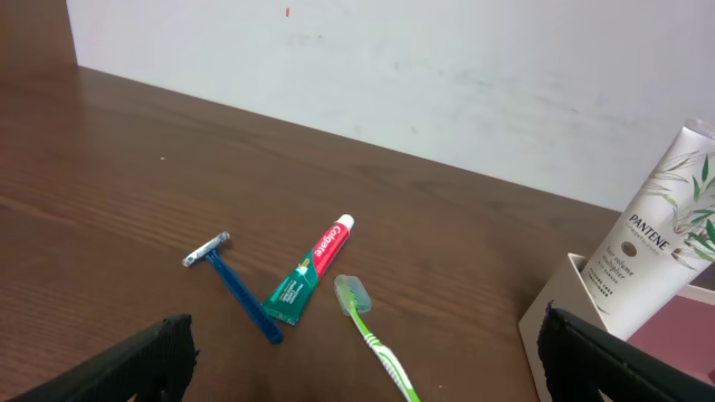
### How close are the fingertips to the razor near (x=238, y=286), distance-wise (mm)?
227 millimetres.

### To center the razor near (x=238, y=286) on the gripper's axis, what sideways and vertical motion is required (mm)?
Left 99 millimetres, down 121 millimetres.

